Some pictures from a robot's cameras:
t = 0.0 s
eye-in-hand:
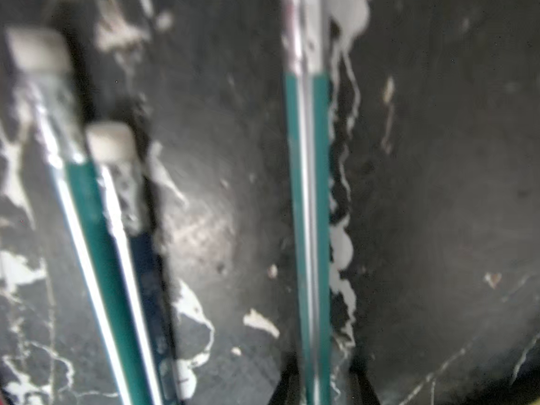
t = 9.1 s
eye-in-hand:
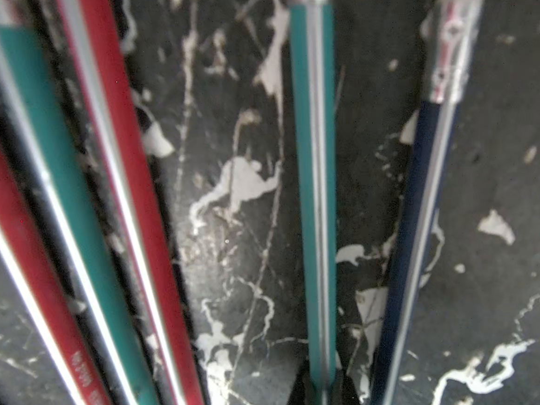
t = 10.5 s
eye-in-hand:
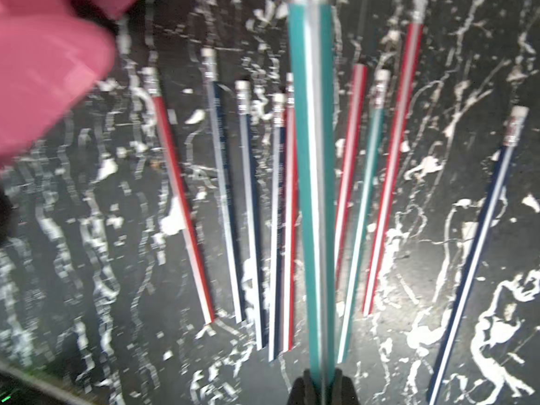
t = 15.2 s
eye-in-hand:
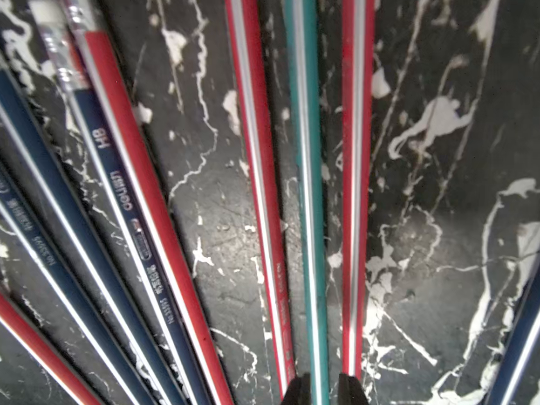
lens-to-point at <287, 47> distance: 78 mm.
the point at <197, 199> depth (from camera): 108 mm.
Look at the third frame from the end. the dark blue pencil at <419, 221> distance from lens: 58 mm.
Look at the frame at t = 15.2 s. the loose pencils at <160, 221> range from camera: 109 mm.
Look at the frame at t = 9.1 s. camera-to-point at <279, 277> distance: 70 mm.
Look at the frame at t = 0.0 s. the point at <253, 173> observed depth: 62 mm.
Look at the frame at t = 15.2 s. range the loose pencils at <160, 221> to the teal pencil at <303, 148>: 53 mm.
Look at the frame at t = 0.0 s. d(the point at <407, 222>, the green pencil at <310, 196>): 22 mm.
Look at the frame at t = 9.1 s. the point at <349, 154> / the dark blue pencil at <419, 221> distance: 19 mm.
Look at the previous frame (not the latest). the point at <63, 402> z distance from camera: 397 mm.
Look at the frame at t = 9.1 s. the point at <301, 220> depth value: 64 mm.
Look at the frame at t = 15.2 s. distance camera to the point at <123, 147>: 99 mm.
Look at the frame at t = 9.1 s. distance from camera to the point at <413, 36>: 50 mm.
